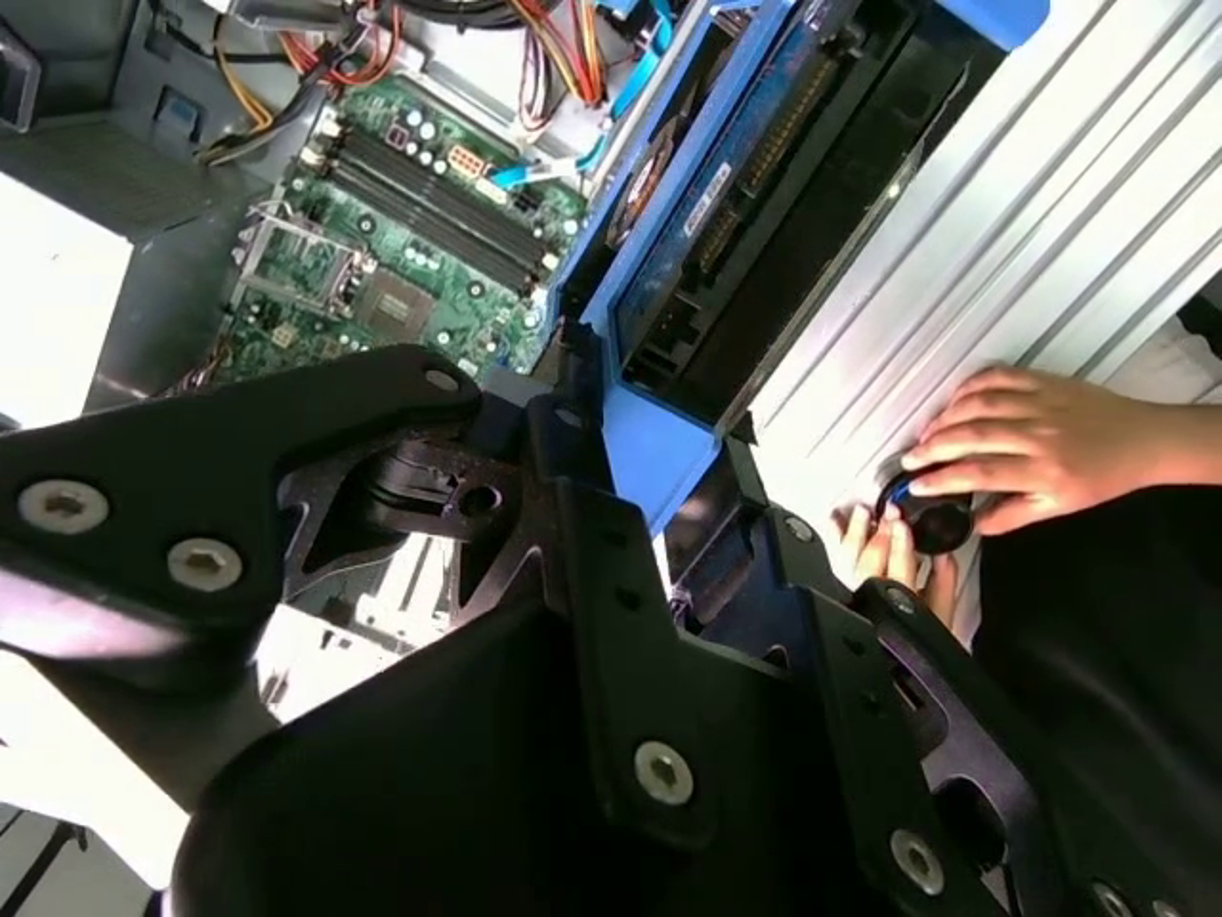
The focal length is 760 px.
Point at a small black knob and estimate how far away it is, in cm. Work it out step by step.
Position in the image: (940, 520)
Edge pixels: (893, 479), (965, 541)
Size in the image = √((965 - 893)² + (541 - 479)²) = 95 px
Real size ≈ 6.5 cm
Depth = focal length · real size / size in the image = 760 · 6.5 / 95 = 52.0 cm
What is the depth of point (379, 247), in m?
0.46
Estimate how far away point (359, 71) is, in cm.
40.5
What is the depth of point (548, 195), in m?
0.45
